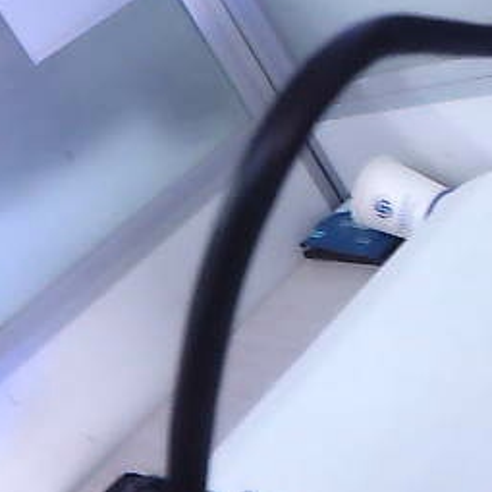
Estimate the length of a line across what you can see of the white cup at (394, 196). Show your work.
Physical size: about 6.6 cm
Opposite edges: (377, 229), (410, 167)
Apparent size = sqrt((410 - 377)^2 + (229 - 167)^2) = 70 px
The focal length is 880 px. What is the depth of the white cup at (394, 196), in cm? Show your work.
Depth = focal length * physical size / apparent size = 880 * 6.6 / 70 = 83.0 cm
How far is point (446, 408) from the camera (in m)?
0.540
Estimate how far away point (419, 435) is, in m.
0.532
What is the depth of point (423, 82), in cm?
79.5
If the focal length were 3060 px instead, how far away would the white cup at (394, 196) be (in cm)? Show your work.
Depth = focal length * physical size / apparent size = 3060 * 6.6 / 70 = 288.5 cm
